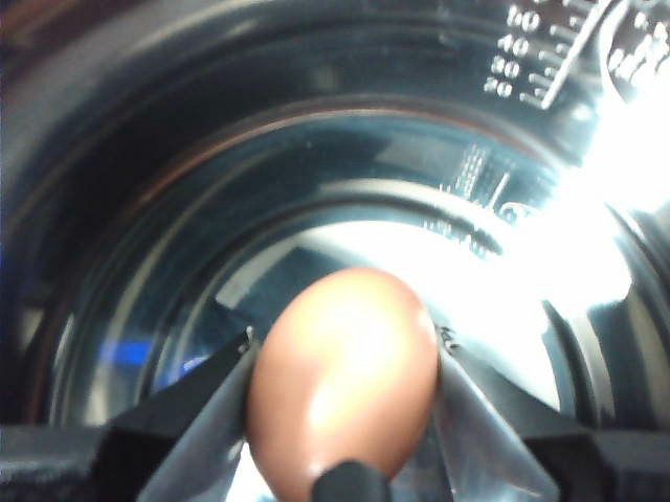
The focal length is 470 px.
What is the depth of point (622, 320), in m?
0.143
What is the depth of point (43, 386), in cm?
13.9
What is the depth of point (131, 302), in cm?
16.1
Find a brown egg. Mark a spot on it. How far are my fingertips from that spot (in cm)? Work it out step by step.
Where the fingertips would meet: at (343, 340), depth ≈ 13.4 cm
Brown egg: at (345, 375), depth ≈ 9.9 cm
Forward = object depth - fingertip depth = 9.9 - 13.4 = -3.5 cm
Right of the fingertips ≈ 0.1 cm
Down from the fingertips ≈ 0.1 cm
Distance = √(forward² + right² + down²) = √((-3.5)² + 0.1² + 0.1²) = 3.5 cm
